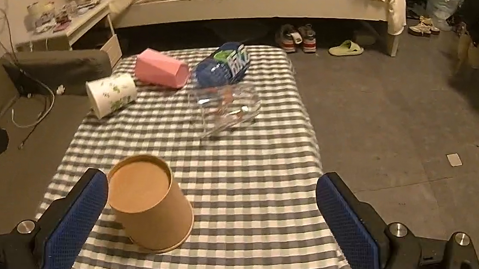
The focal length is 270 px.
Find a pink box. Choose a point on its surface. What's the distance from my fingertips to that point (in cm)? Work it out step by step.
Where the fingertips would meet: at (214, 170), depth ≈ 12.9 cm
Pink box: at (154, 68), depth ≈ 49.0 cm
Ahead = object depth - fingertip depth = 49.0 - 12.9 = 36.1 cm
Right of the fingertips ≈ -11.1 cm
Down from the fingertips ≈ -9.3 cm
Total distance = √(ahead² + right² + down²) = √(36.1² + (-11.1)² + (-9.3)²) = 38.9 cm
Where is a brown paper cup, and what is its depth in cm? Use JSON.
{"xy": [147, 201], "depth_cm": 23.3}
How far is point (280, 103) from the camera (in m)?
0.443
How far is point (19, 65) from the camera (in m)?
0.889
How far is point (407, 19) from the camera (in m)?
1.907
